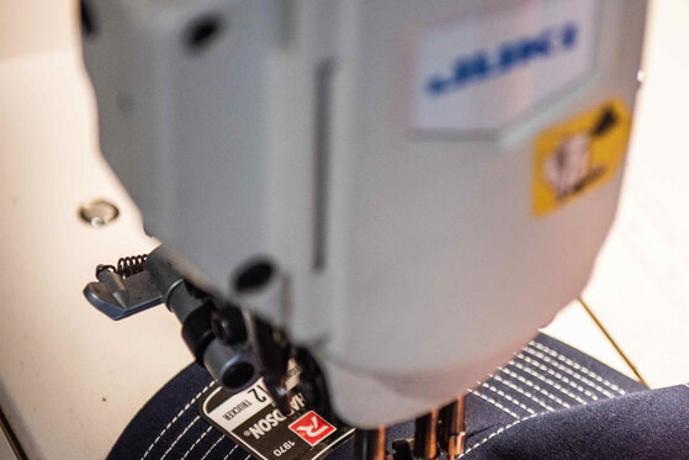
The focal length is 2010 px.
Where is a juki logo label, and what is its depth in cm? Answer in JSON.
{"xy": [504, 59], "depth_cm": 49.3}
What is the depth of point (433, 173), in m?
0.497
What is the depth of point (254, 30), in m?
0.471
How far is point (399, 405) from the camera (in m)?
0.547
